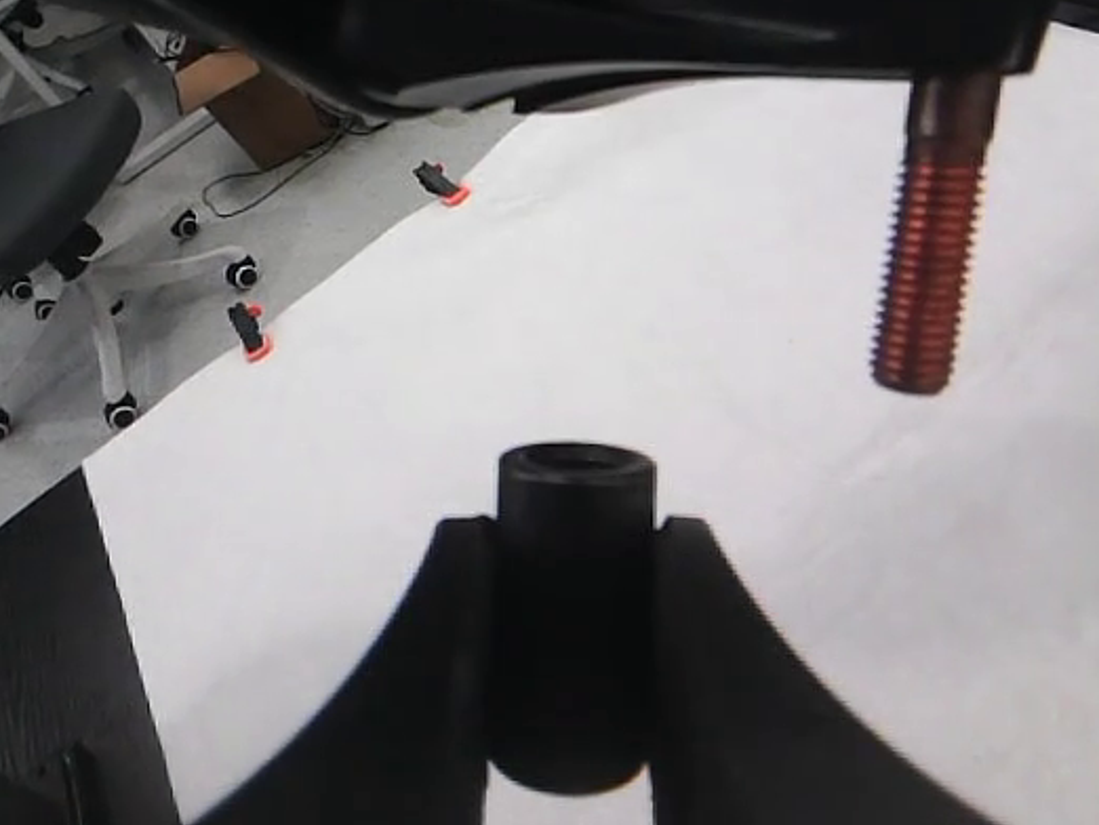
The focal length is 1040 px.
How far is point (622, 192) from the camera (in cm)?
66.3
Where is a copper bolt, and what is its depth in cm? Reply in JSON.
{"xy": [950, 123], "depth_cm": 11.1}
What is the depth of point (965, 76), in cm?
10.9
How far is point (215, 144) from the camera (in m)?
3.027
